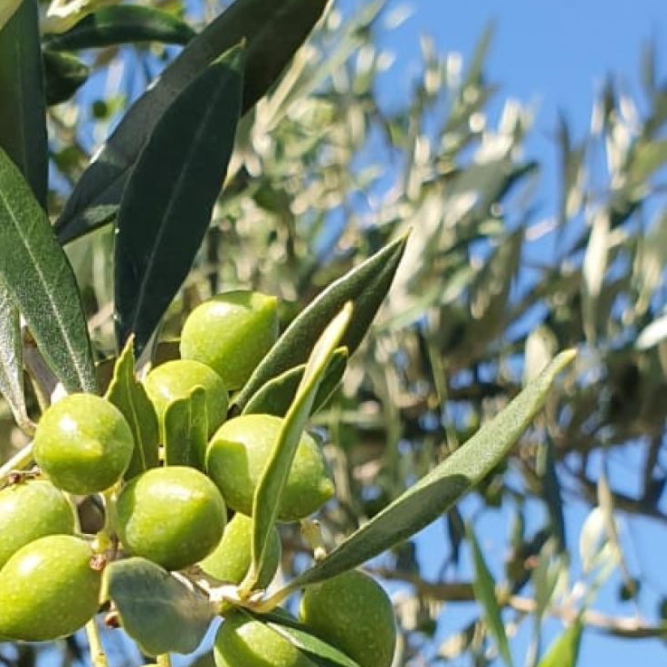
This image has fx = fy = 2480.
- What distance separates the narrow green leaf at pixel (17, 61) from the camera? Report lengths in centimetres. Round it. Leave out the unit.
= 42
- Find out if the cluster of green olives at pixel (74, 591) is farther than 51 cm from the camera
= nope
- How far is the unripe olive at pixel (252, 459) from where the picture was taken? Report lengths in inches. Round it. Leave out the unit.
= 14
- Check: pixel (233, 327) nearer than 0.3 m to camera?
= nope
